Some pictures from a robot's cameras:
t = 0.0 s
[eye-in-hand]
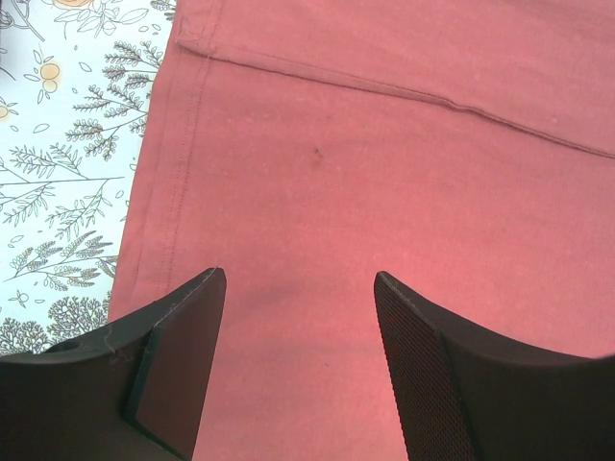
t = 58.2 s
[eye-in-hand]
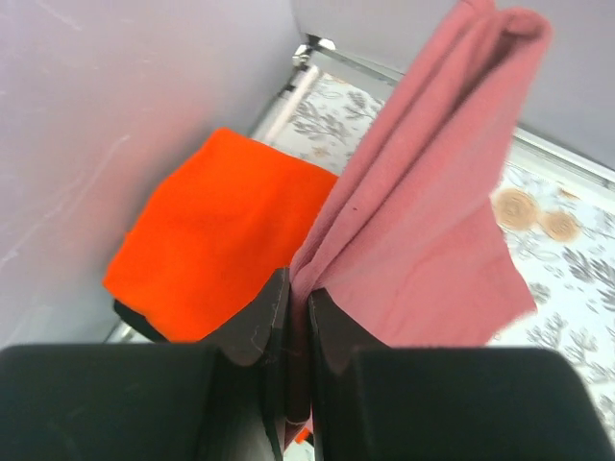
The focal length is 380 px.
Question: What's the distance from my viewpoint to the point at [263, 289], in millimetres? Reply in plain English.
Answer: The distance from the camera to the point at [263, 289] is 119 mm.

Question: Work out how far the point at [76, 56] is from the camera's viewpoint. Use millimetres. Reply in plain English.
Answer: The photo places the point at [76, 56] at a depth of 230 mm.

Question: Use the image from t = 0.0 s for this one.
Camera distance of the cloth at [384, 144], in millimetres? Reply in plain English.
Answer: From the look of it, the cloth at [384, 144] is 249 mm from the camera.

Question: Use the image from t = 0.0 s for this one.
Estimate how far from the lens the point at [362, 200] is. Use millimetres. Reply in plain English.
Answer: Seen from the camera, the point at [362, 200] lies at a depth of 249 mm.

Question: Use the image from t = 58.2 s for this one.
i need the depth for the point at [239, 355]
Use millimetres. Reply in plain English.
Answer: The depth of the point at [239, 355] is 68 mm.

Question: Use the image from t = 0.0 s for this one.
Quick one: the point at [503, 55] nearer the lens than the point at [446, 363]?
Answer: No.

